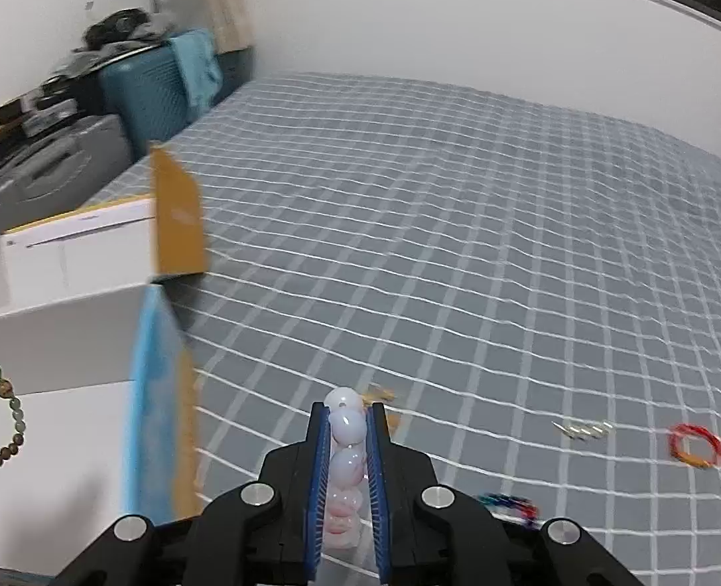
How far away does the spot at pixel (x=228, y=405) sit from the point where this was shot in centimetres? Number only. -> 35.1
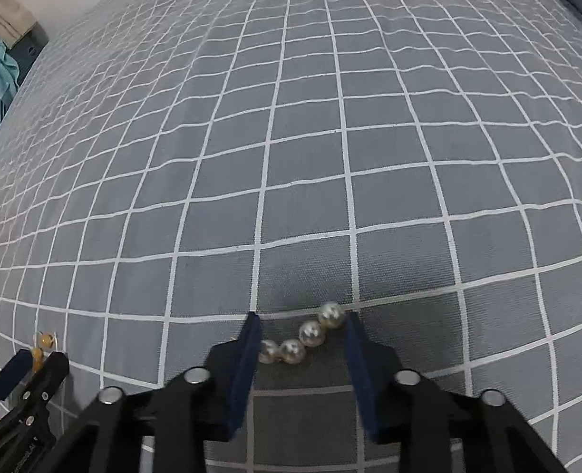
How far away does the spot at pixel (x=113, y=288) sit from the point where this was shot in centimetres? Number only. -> 16.1
